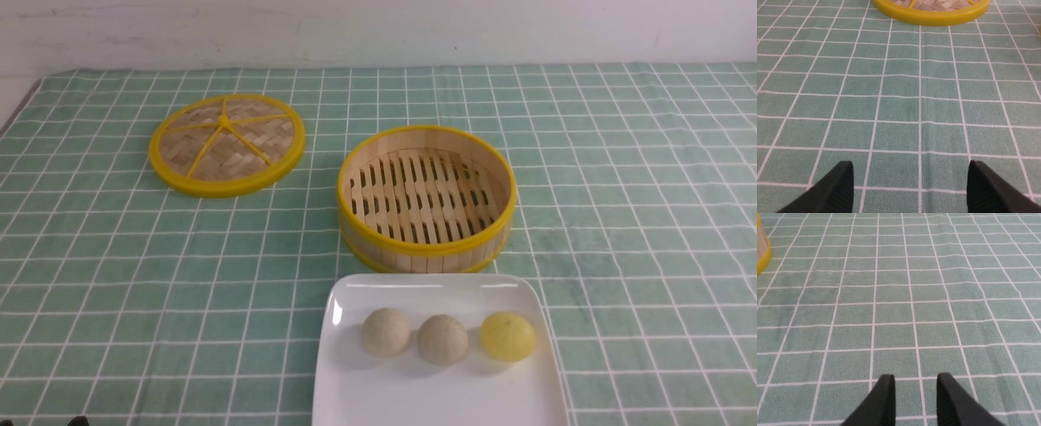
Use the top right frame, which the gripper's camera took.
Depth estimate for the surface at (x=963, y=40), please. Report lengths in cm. Depth: 42.7 centimeters.
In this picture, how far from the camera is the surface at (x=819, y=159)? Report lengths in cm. Estimated at 26.3 centimeters.
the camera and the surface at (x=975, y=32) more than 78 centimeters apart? No.
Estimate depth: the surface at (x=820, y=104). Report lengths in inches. Roughly 12.5 inches from the viewpoint.
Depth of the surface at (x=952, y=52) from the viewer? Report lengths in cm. It's 40.3 centimeters away.
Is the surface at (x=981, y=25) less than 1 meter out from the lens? Yes.
